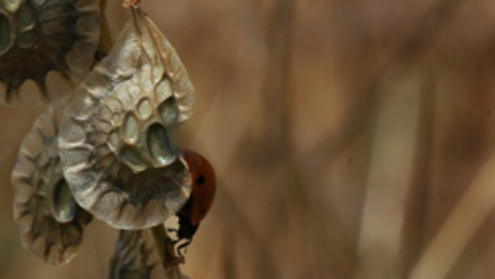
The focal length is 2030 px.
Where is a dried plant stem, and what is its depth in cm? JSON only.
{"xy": [163, 238], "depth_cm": 13.9}
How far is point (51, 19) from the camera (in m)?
0.136
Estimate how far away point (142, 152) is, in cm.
13.4
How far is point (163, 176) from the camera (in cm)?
13.5
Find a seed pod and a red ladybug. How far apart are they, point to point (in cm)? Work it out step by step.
Seed pod: pixel (129, 131), depth: about 13.4 cm
Red ladybug: pixel (196, 196), depth: about 15.2 cm
Gap across the image: about 0.8 cm
Depth gap = 15.2 - 13.4 = 1.8 cm
Distance = sqrt(gap across the image^2 + depth gap^2) = sqrt(0.8^2 + 1.8^2) = 2.0 cm
